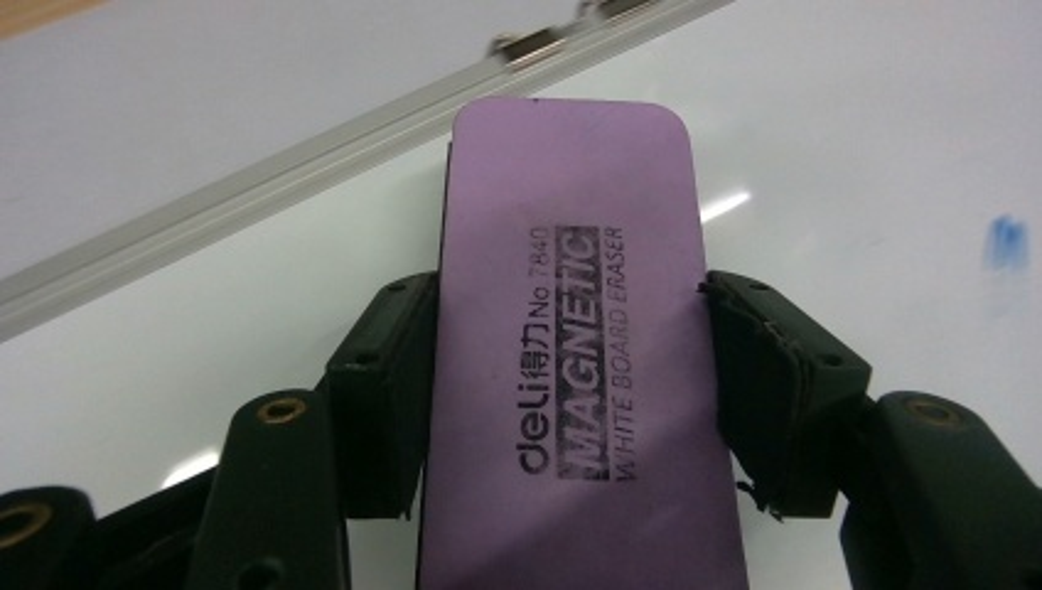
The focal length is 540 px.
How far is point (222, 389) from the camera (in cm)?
12.5
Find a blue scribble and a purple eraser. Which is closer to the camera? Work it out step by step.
Blue scribble: at (1008, 234), depth: about 12.9 cm
Purple eraser: at (581, 485), depth: about 7.6 cm
Compare the depths: 7.6 < 12.9
Closer: purple eraser
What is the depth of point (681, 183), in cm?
9.7
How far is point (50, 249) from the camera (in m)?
0.154
